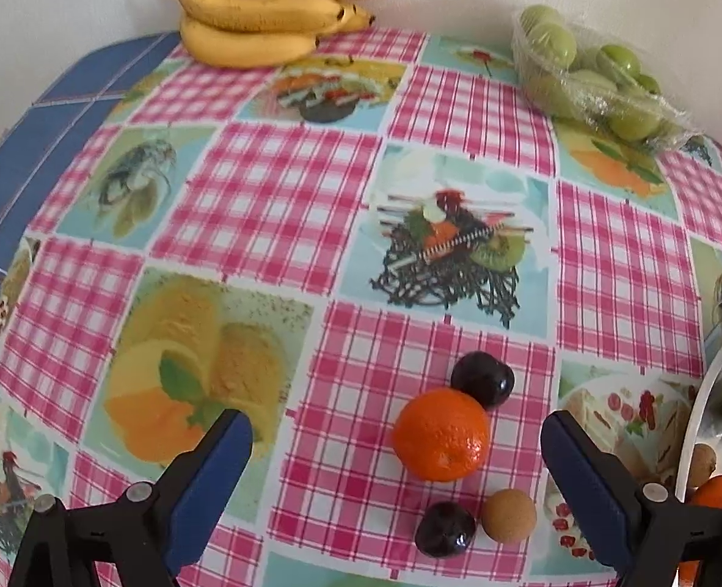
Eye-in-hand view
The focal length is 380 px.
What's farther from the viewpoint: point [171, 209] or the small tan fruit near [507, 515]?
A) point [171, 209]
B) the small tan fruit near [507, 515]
A
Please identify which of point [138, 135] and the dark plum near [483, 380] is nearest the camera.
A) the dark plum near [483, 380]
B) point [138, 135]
A
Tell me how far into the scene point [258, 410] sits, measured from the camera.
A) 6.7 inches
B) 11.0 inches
A
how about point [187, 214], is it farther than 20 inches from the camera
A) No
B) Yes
A
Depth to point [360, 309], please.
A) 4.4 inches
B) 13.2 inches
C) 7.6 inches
C
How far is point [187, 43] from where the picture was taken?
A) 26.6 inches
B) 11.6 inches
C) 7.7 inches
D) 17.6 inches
B
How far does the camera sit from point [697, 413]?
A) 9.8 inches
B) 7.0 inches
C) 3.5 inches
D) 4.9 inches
D
